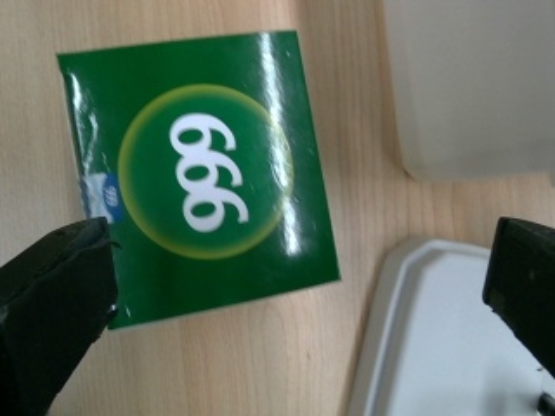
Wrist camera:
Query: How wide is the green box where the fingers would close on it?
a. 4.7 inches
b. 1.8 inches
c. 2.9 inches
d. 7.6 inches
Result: c.
